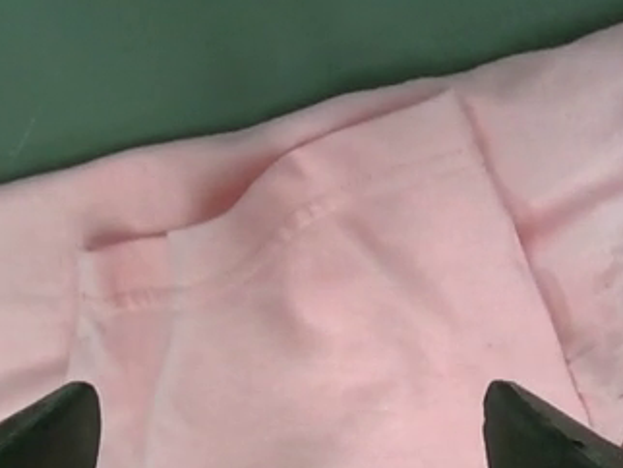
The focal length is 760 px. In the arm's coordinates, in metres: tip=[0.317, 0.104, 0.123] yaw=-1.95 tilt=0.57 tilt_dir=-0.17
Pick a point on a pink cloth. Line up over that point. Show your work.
Pink cloth: at (295, 296)
Going straight down, the gripper lands at: (334, 261)
Error right in the image ~ -0.013 m
Error up in the image ~ -0.013 m
Image right, in the arm's axes = (cos(yaw), sin(yaw)) = (cos(-1.95), sin(-1.95)) = (-0.370, -0.929)
Image up, in the arm's axes = (-sin(yaw), cos(yaw)) = (0.929, -0.370)
Move = error right * image right + error up * image up = -0.013 * (-0.370, -0.929) + (-0.013) * (0.929, -0.370) = (-0.007, 0.017) m
New position = tip + move = (0.317, 0.104) + (-0.007, 0.017) = (0.310, 0.121) m
Distance to move = sqrt((-0.007)**2 + 0.017**2) = 0.018 m
Already lined up (within 0.02 m)? 0.018 < 0.02, so yes
